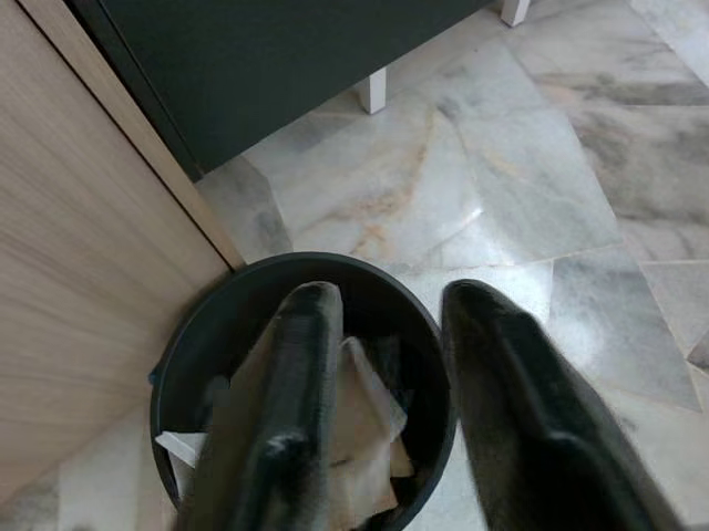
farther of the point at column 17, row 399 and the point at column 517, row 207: point at column 517, row 207
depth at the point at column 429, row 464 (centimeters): 42.7
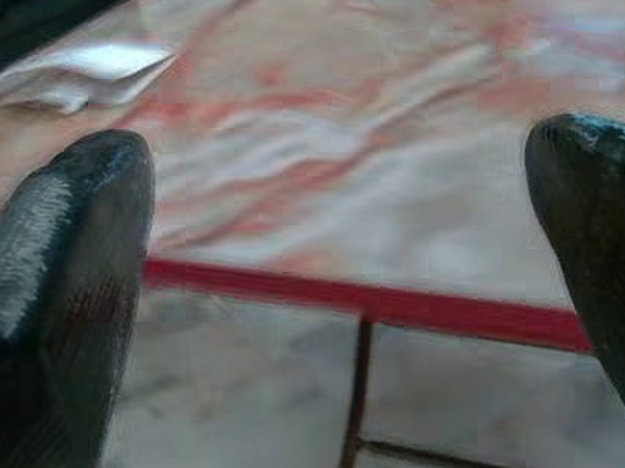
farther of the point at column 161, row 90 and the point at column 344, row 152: point at column 161, row 90
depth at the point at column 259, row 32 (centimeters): 50.7
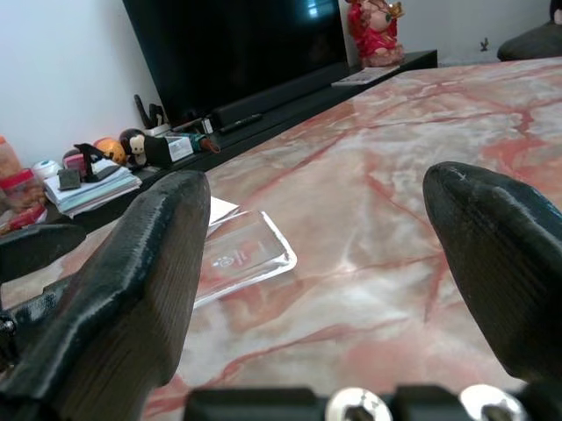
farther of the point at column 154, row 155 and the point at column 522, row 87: point at column 154, row 155
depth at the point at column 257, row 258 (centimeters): 31.2
